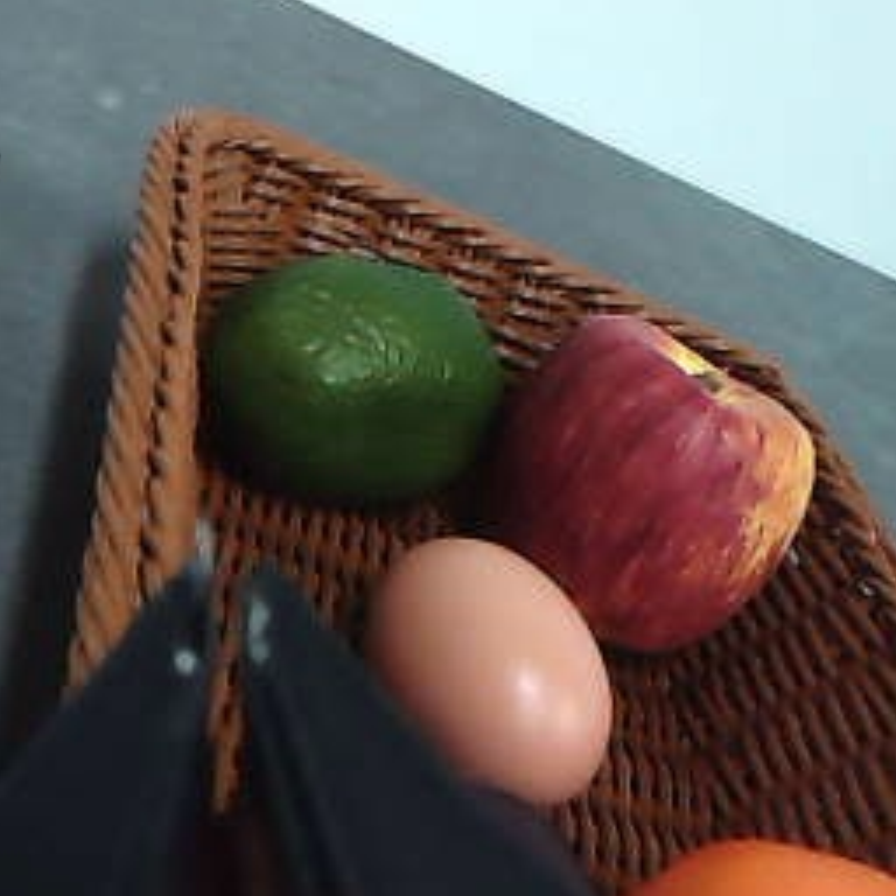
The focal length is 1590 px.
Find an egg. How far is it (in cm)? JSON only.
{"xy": [484, 670], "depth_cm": 29.9}
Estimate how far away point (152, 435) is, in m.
0.28
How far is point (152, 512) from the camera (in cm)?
26.1
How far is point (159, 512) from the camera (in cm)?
26.0
